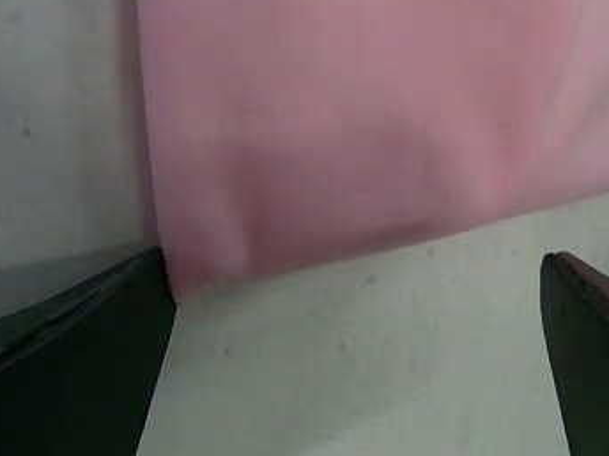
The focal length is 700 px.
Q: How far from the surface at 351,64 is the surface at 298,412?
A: approx 94mm
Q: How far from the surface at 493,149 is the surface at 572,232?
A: approx 75mm
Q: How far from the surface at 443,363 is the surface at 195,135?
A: approx 121mm
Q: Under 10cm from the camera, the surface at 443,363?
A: nope
